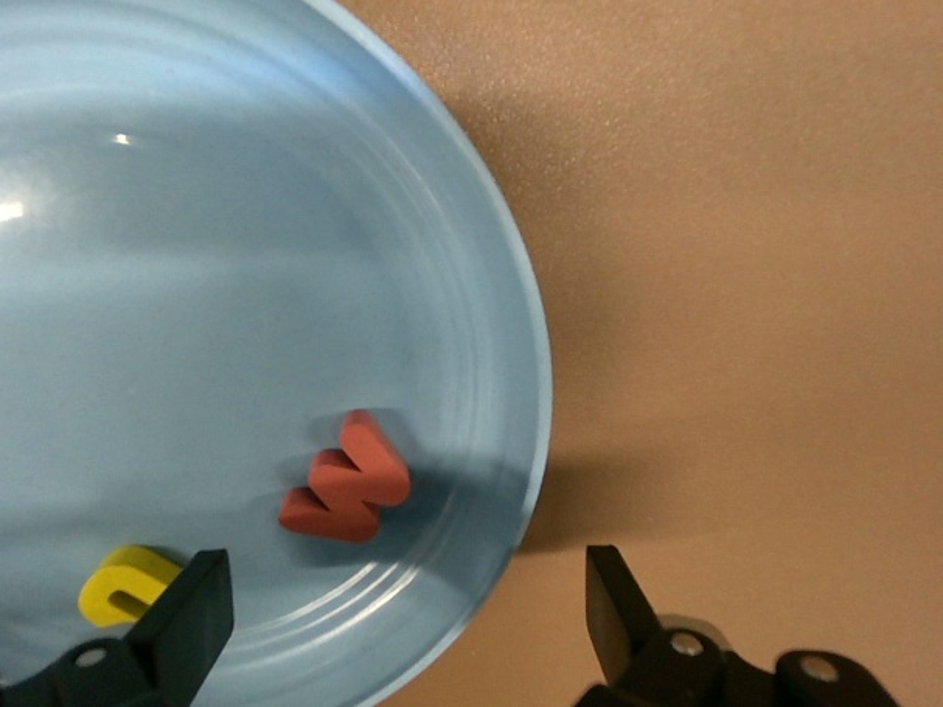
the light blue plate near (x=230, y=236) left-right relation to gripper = left
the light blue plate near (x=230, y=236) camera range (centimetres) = 13.8
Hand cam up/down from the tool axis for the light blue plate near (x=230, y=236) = up
